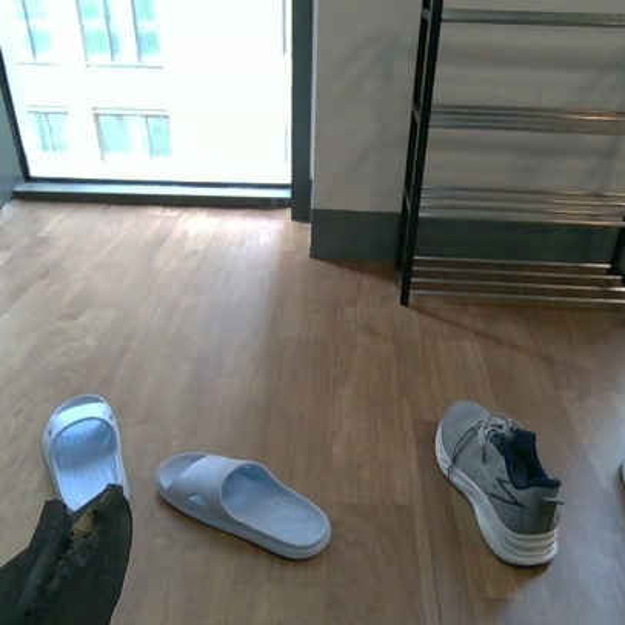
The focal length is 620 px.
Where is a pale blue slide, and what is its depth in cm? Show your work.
Location: (82, 442)
Endpoints: (46, 462), (120, 442)
Span in pixels = sqrt((120 - 46)**2 + (462 - 442)**2) = 77 px
True span ~ 9.5 cm
Depth = focal length * true span / span in pixels = 620 * 9.5 / 77 = 76.5 cm
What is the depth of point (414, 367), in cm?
103.2
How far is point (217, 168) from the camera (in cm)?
207.4
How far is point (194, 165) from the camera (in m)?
2.077
